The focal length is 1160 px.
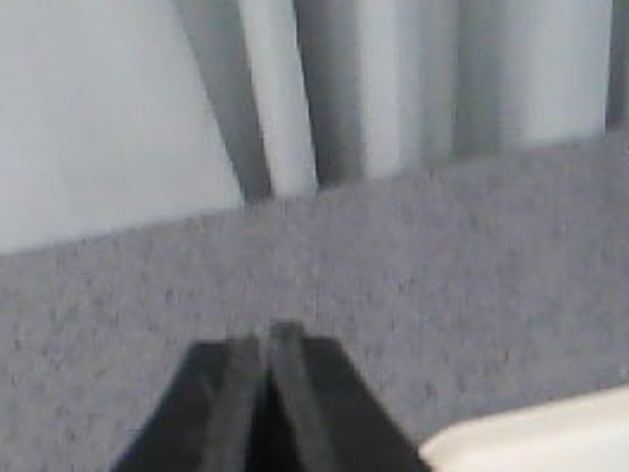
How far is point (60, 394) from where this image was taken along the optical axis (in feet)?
1.73

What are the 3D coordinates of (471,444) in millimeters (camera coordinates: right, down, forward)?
(62, 83, 478)

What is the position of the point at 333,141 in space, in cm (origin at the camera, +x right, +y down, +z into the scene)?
(1.1, -5.4, 66.5)

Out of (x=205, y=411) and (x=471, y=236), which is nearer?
(x=205, y=411)

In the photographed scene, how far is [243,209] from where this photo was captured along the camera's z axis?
0.63 meters

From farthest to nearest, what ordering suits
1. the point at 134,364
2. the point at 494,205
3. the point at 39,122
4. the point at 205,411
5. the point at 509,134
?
the point at 509,134 > the point at 494,205 > the point at 39,122 > the point at 134,364 > the point at 205,411

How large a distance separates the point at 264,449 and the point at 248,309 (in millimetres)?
450

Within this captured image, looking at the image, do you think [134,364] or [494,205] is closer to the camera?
[134,364]

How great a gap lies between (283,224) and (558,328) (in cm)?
15.6

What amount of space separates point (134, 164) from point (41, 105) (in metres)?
0.06

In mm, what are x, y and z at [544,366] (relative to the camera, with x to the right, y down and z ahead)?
(100, 56, 519)

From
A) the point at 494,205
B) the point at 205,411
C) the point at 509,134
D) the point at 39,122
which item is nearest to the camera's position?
the point at 205,411

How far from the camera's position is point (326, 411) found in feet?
0.34

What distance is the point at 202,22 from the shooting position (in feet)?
1.93

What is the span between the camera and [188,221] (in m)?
0.62

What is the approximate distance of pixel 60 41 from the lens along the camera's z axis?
0.55 m

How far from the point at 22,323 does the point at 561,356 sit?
0.26 metres

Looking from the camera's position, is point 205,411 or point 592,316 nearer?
point 205,411

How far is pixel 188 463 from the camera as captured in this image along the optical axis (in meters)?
0.09

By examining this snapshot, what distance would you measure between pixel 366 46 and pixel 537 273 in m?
0.15

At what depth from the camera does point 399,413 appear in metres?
0.50

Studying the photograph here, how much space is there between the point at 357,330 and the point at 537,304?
8.5 centimetres

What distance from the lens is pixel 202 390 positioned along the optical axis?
0.356 feet
